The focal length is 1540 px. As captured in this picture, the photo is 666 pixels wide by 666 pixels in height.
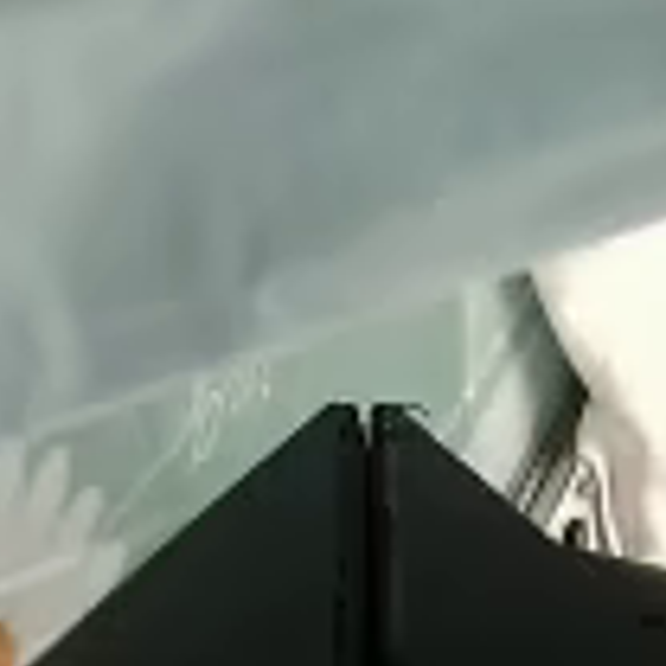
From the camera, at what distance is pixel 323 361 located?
0.477 meters

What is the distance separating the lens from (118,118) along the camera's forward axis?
34.4cm

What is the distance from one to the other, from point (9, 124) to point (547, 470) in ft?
1.238

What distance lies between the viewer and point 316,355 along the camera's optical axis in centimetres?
47.3

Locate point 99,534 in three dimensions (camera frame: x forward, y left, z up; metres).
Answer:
(0.387, 0.058, -0.050)

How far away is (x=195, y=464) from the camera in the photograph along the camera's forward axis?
42.2cm

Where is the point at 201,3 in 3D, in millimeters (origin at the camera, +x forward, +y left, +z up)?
(354, 30, 77)

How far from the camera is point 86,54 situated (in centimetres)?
33.7

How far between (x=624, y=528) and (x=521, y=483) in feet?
0.279

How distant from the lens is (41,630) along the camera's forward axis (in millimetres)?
372

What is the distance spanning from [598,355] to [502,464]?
2.37 inches

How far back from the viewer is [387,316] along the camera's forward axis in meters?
0.512

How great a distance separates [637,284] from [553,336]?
4.3 cm

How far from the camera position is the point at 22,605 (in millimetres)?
365

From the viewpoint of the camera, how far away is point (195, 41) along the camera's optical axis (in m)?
0.353

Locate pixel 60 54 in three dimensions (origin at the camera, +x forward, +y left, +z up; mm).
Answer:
(333, 59, 61)
